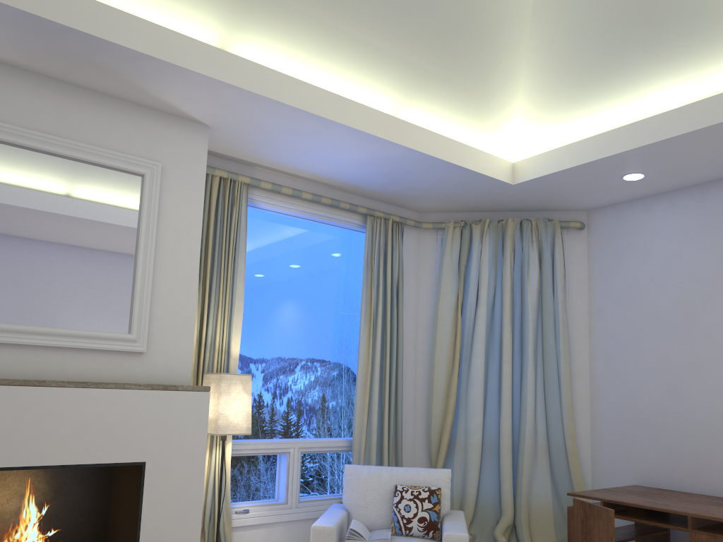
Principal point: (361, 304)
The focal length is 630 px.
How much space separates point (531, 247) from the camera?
4491 millimetres

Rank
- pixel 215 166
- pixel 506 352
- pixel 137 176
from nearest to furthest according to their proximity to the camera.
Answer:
1. pixel 137 176
2. pixel 215 166
3. pixel 506 352

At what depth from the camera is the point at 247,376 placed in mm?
3353

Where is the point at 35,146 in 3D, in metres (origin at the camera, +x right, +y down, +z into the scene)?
(-1.43, -0.70, 2.75)

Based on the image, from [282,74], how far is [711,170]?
2.56m

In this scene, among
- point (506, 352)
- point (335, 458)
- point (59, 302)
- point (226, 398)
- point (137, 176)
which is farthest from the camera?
point (506, 352)

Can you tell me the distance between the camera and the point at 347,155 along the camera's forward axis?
3.66 metres

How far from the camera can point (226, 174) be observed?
12.1 ft

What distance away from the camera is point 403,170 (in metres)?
3.87

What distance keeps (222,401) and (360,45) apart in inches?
77.1

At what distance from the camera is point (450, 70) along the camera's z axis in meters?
3.47

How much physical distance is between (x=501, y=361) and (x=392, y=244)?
3.71ft

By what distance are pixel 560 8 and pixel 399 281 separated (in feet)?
6.54

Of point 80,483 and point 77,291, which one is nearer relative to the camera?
point 77,291

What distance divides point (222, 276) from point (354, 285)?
3.57ft

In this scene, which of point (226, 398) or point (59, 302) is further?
point (226, 398)

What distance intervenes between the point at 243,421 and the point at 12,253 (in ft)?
4.47

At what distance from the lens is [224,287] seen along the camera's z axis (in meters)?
3.63

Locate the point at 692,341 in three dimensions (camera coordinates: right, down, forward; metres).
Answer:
(2.05, 0.23, 3.87)

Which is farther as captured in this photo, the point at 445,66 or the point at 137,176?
the point at 445,66

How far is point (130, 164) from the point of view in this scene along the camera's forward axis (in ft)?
9.89

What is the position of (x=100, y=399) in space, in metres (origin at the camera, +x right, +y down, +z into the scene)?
(-1.15, 0.42, 2.76)

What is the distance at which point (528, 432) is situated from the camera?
4276 mm
